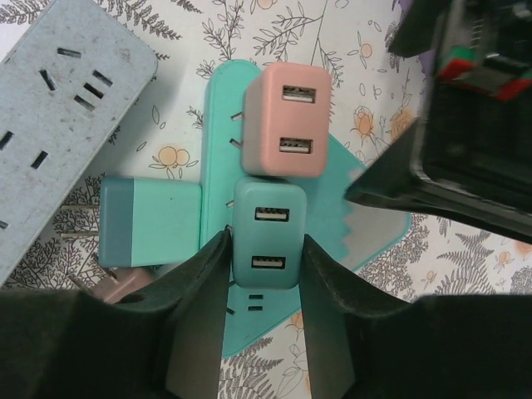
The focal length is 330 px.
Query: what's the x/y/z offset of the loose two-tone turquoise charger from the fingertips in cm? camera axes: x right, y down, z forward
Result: (-5.1, -0.9, 0.1)
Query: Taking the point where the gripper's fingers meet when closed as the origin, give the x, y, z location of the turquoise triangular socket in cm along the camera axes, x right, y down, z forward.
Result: (-2.1, -3.8, 0.4)
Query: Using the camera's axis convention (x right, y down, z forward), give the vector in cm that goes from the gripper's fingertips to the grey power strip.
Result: (-8.2, -5.5, -2.0)
